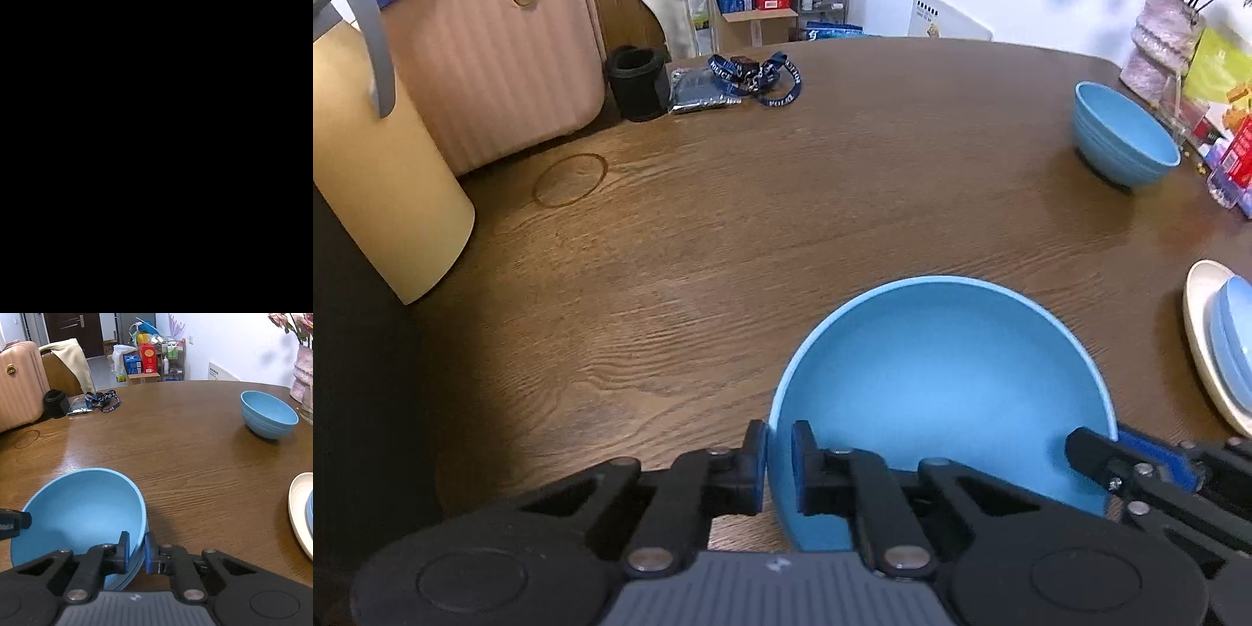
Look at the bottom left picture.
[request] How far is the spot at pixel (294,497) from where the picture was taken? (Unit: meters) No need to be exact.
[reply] Estimated at 0.28 meters.
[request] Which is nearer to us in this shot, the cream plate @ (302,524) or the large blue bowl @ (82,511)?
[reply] The large blue bowl is nearer the lens.
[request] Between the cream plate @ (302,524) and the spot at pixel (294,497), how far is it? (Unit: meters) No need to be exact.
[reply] It comes to 0.05 meters.
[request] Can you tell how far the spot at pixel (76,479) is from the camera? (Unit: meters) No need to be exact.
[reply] Its depth is about 0.20 meters.
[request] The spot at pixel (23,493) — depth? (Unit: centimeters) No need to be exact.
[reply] About 30 centimeters.
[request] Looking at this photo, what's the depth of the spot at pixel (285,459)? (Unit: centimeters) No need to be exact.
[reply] It's roughly 37 centimeters from the lens.
